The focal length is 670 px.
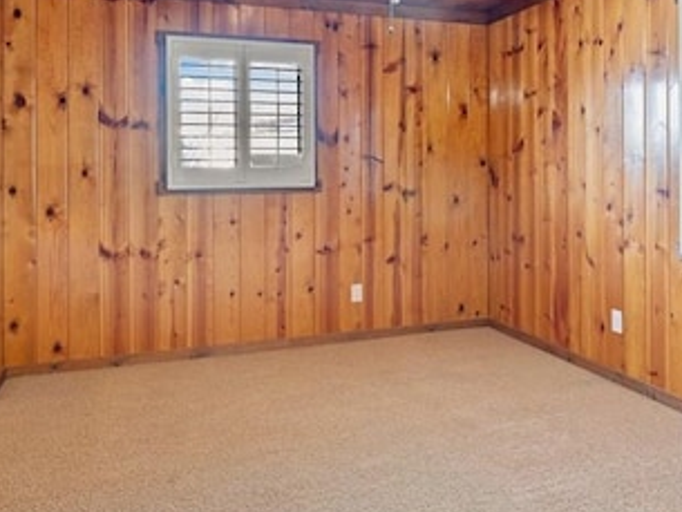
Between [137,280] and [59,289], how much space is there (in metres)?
0.43

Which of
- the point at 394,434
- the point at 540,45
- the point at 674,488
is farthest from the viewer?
the point at 540,45

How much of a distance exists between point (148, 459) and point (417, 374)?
5.24 ft

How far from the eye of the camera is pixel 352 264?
186 inches

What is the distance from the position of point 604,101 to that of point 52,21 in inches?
128

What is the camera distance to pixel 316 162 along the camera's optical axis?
4561 millimetres

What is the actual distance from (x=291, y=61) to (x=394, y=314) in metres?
1.90

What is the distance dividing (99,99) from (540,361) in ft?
10.3

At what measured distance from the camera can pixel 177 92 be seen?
168 inches

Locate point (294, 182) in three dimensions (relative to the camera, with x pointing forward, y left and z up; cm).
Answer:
(453, 30, 51)

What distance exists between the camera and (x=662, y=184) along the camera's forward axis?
10.8ft

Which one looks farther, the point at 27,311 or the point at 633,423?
the point at 27,311

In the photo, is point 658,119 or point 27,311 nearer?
point 658,119

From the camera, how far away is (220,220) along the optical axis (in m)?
4.45

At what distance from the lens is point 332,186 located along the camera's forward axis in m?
4.63

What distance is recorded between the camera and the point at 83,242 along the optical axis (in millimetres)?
4251

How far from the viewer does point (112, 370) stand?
4278mm

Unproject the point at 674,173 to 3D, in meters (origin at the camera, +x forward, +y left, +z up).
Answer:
(3.21, -1.68, 0.42)

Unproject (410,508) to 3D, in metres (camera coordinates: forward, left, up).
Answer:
(2.46, -0.26, -0.87)

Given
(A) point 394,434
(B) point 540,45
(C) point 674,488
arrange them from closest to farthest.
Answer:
(C) point 674,488 < (A) point 394,434 < (B) point 540,45

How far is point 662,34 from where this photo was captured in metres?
3.18

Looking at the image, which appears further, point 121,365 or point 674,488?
point 121,365

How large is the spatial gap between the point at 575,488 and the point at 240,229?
2689mm
